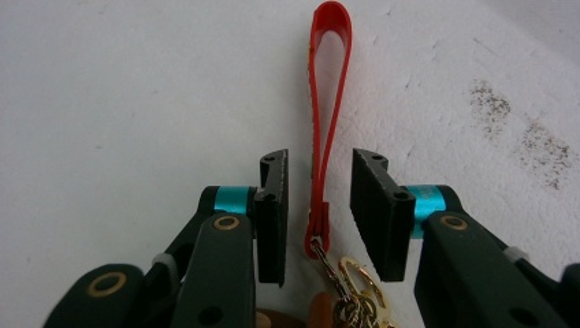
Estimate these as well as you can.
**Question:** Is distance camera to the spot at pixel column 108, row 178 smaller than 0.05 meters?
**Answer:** no

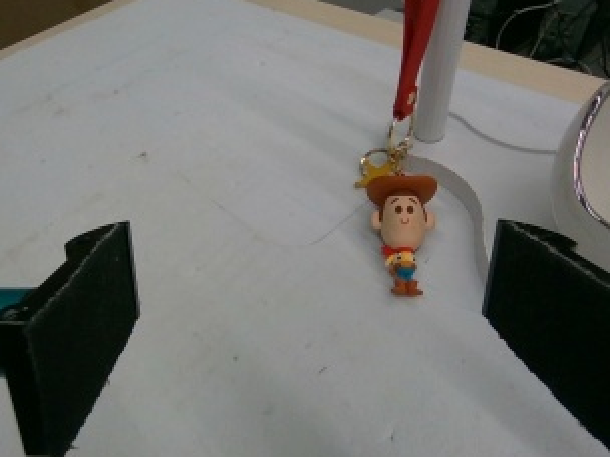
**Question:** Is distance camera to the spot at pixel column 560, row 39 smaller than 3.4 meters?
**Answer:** yes

